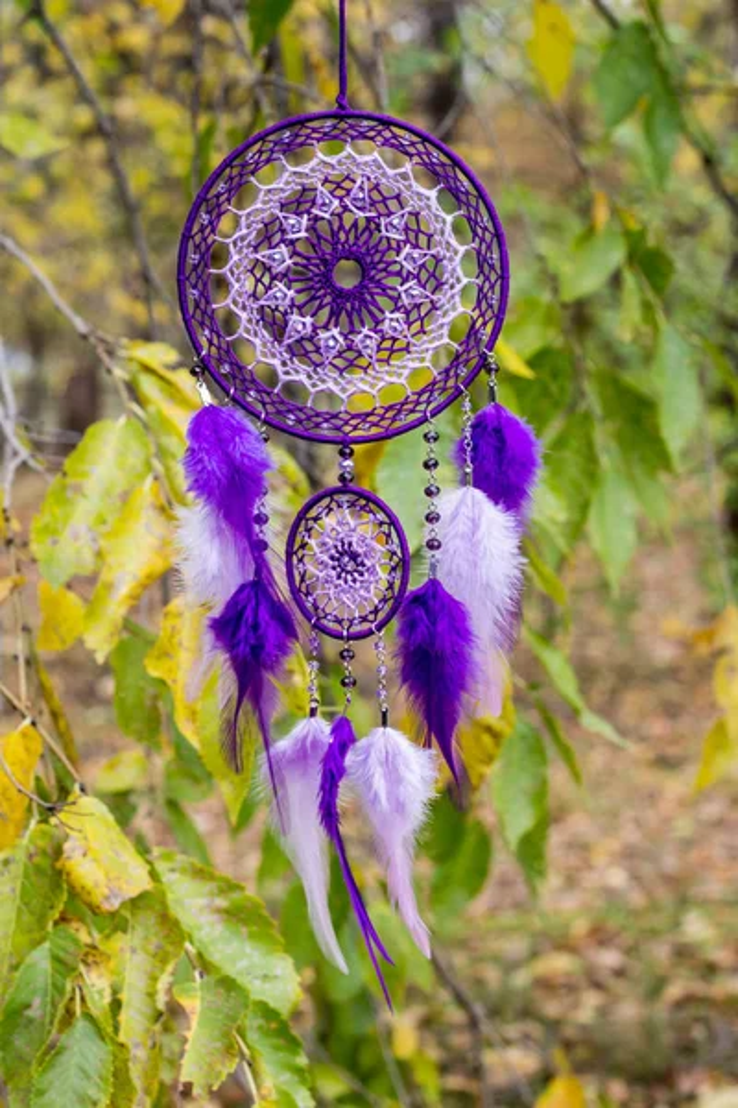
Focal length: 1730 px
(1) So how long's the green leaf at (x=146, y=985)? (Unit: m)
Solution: about 0.103 meters
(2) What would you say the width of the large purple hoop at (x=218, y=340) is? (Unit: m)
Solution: about 0.158 meters
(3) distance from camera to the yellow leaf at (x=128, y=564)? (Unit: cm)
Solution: about 89.2 centimeters
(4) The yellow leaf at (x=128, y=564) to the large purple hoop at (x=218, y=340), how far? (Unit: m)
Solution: about 0.138 meters
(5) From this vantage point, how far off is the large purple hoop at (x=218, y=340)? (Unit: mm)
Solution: about 822 millimeters
